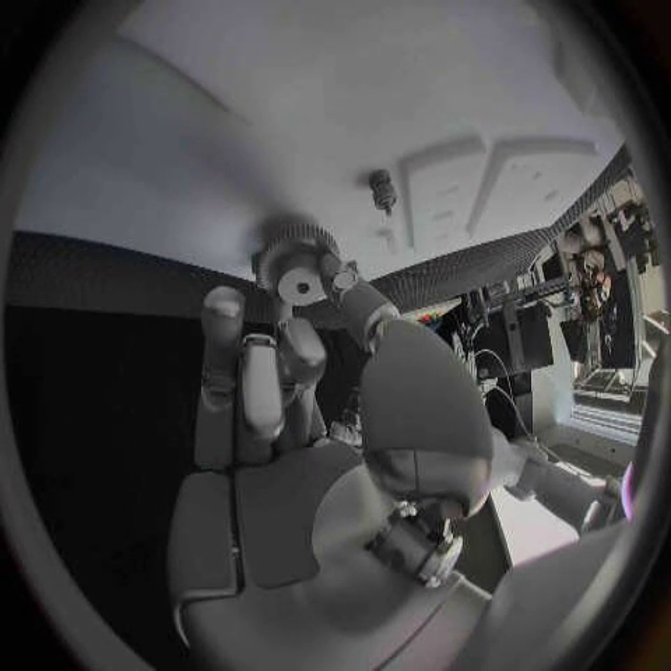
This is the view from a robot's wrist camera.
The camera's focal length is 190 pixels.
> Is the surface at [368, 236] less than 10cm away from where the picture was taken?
No.
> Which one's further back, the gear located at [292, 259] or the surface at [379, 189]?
Probably the gear located at [292, 259].
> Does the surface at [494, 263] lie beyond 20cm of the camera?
Yes.
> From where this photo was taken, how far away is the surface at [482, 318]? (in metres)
Approximately 0.856m.
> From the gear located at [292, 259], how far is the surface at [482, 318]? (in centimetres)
That's roughly 115.6cm.
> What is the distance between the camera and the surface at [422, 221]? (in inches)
Roughly 5.2in from the viewpoint.
